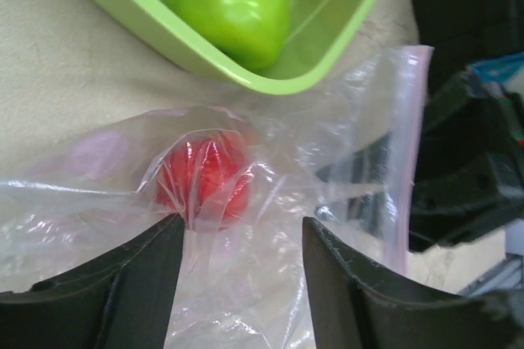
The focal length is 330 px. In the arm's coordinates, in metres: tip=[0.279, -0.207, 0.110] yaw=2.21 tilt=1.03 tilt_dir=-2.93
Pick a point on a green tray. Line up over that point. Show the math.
Green tray: at (329, 5)
Going straight down, the gripper lands at: (167, 208)
Error right in the image ≈ 0.102 m
Error up in the image ≈ 0.154 m
Image right, in the arm's axes = (cos(yaw), sin(yaw)) = (cos(2.21), sin(2.21)) = (-0.597, 0.803)
Image up, in the arm's axes = (-sin(yaw), cos(yaw)) = (-0.803, -0.597)
Move = error right × image right + error up × image up = 0.102 × (-0.597, 0.803) + 0.154 × (-0.803, -0.597) = (-0.185, -0.010) m
Goal = tip + move = (0.279, -0.207) + (-0.185, -0.010) = (0.094, -0.217) m
Distance to move = √((-0.185)² + (-0.010)²) = 0.185 m
Lined up before the move (within 0.02 m)? 0.185 ≥ 0.02, so no
